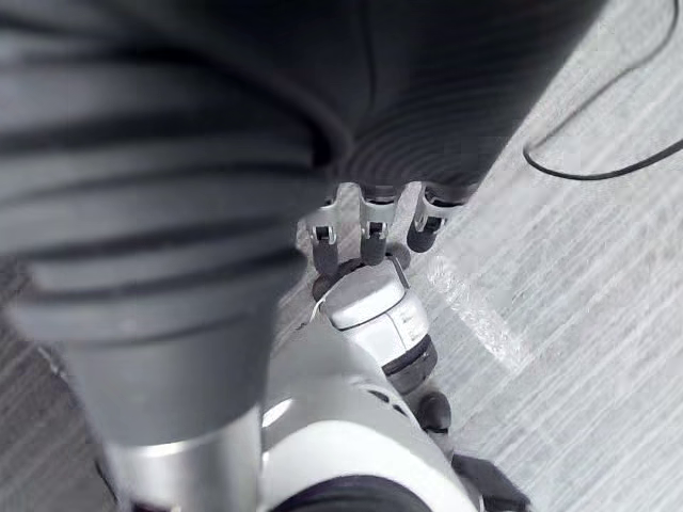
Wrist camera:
- Pixel [488, 77] — depth? Answer in cm. Round it.
- 6 cm
- From the camera's point of view, how much farther is pixel [632, 221] than pixel [221, 195]? Answer in cm. Round it.
- 59 cm
- What's the 3D distance pixel [158, 384] to pixel [280, 371]? Answer in cm. Round it.
- 20 cm
- Distance, pixel [668, 165] to pixel [221, 195]? Answer in cm. Round it.
- 92 cm
- Which of the two, pixel [280, 371] or pixel [603, 485], is further from the camera?
- pixel [603, 485]
- What's the camera depth reading for pixel [158, 384]? Answer in cm. Round it.
- 6 cm
- What is the distance between the camera and pixel [668, 165]? Answer in cm. Round it.
- 63 cm
